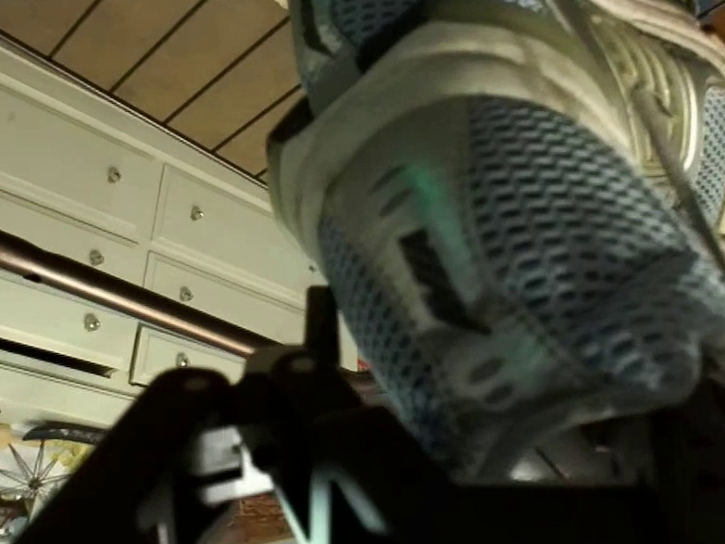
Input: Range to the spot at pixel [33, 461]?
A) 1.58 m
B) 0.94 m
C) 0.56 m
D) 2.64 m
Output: A) 1.58 m
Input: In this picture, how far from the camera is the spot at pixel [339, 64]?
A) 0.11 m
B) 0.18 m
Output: B) 0.18 m
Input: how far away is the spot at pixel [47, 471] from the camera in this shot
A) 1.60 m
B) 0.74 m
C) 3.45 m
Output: A) 1.60 m
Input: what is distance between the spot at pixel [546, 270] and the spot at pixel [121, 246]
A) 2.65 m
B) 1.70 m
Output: B) 1.70 m
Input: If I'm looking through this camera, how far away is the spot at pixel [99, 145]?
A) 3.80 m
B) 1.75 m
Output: B) 1.75 m
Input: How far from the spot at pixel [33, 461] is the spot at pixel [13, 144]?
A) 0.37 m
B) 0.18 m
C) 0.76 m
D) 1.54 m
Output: C) 0.76 m
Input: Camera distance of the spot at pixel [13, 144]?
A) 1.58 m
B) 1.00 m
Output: A) 1.58 m
